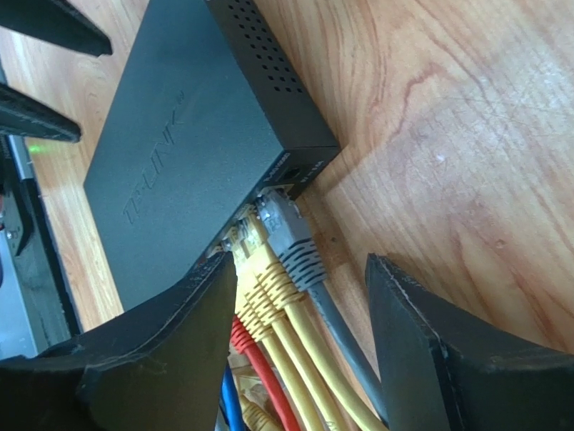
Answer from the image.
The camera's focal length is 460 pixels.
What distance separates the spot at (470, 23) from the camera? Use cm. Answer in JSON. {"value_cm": 11.7}
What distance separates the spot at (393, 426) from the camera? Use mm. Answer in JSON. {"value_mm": 117}
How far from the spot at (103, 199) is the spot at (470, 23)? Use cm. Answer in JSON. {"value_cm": 20.4}
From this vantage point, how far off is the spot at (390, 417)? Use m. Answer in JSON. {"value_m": 0.121}
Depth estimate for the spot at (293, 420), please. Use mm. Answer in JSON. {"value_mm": 179}
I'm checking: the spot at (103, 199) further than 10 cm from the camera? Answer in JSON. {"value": true}
